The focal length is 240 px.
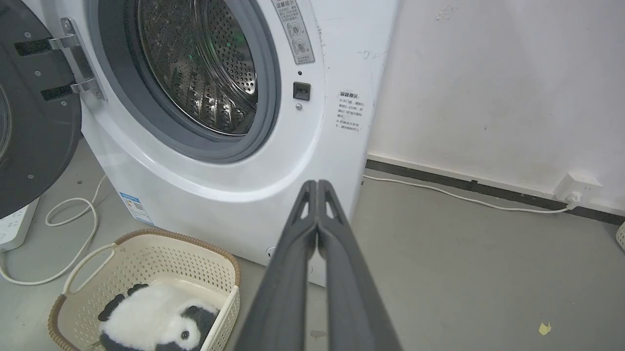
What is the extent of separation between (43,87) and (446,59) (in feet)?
2.932

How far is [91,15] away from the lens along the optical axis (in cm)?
34.4

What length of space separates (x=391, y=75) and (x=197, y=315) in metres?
0.785

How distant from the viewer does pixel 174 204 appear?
55.9 cm

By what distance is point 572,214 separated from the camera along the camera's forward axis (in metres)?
0.780

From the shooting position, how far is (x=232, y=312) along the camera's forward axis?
433mm

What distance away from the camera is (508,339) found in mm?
503

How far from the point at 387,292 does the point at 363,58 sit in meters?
0.550

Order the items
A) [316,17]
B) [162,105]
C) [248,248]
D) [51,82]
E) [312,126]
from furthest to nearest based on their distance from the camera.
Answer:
[248,248] → [162,105] → [51,82] → [312,126] → [316,17]

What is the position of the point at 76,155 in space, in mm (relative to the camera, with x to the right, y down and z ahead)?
(-989, -76, 980)

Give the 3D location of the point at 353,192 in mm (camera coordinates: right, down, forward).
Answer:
(64, 28, 354)

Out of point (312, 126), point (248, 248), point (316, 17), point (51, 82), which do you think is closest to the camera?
point (316, 17)

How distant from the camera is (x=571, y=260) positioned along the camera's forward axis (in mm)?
648

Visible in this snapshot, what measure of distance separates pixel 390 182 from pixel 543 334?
0.565 meters

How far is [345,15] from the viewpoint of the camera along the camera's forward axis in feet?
0.751

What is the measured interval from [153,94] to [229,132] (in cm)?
16.4

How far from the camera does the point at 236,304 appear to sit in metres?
0.439

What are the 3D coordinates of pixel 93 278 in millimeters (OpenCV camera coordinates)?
(-422, 206, 448)

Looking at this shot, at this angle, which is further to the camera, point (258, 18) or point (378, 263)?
point (378, 263)

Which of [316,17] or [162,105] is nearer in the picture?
[316,17]

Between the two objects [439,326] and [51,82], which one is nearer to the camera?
[51,82]

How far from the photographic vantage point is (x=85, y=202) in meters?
0.774

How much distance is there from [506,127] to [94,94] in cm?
103.5
